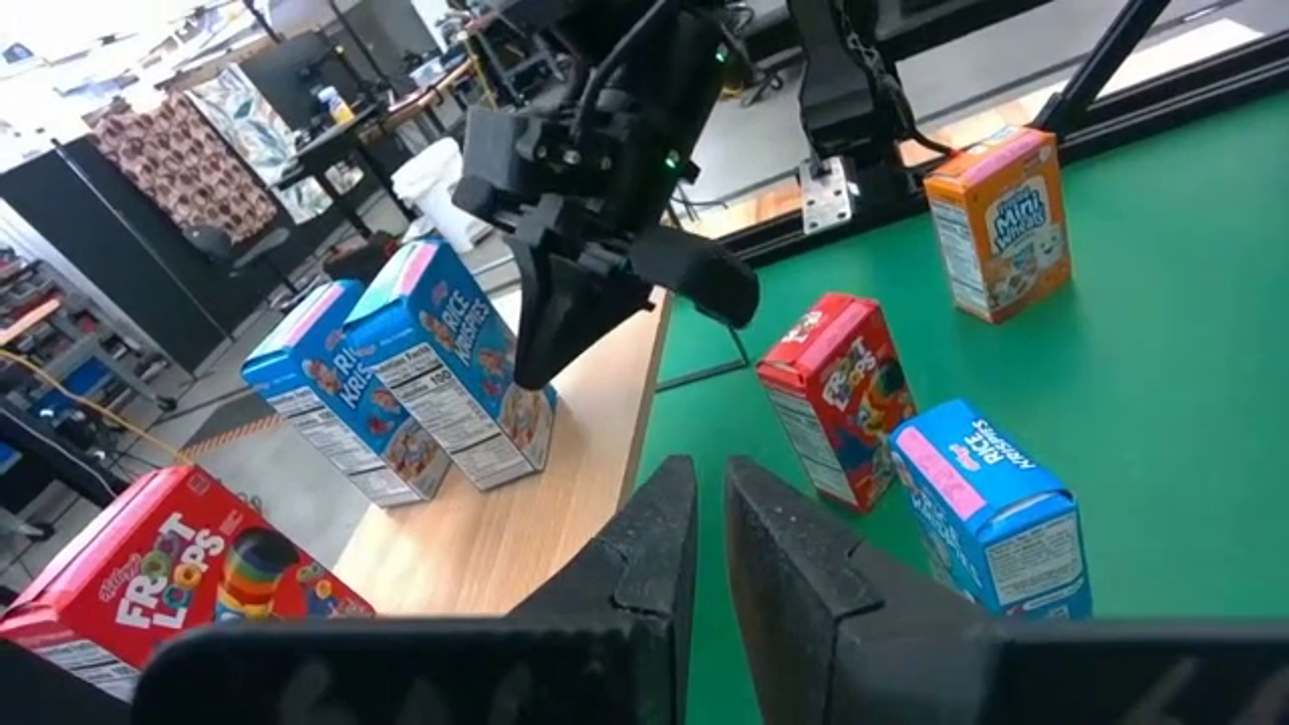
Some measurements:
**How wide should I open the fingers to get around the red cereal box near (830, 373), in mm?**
Around 80 mm across.

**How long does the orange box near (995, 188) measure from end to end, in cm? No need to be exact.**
Around 13 cm long.

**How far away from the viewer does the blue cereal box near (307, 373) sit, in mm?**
Approximately 340 mm.

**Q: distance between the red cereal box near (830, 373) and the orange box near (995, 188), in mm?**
Estimated: 191 mm.

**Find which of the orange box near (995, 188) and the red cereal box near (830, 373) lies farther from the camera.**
It would be the orange box.

